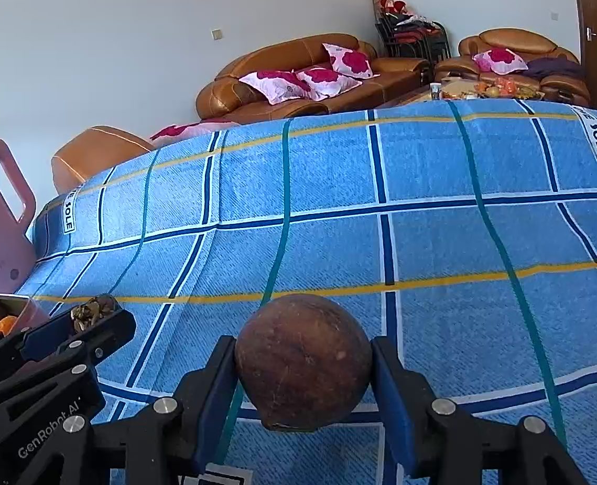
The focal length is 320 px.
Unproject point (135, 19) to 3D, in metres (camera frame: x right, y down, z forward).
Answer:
(-1.167, -1.622, 1.684)

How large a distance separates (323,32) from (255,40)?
0.877 m

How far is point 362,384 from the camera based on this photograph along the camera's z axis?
0.096 metres

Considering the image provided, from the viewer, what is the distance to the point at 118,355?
0.618 feet

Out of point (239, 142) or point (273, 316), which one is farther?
point (239, 142)

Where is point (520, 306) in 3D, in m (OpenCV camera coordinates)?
(0.122, 0.034, 0.144)

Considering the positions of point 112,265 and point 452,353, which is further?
point 112,265

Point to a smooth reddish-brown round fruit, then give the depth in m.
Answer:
[302, 365], 0.091 m

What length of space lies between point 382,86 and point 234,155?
241.2 centimetres

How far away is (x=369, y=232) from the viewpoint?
0.227 meters

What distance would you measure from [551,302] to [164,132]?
1806 millimetres

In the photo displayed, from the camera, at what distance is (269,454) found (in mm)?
121

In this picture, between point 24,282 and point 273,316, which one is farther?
point 24,282

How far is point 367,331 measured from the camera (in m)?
0.163

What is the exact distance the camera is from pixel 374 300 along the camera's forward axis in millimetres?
179

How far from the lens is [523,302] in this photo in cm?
14.6

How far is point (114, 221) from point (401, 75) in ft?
9.338

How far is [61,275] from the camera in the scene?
12.02 inches
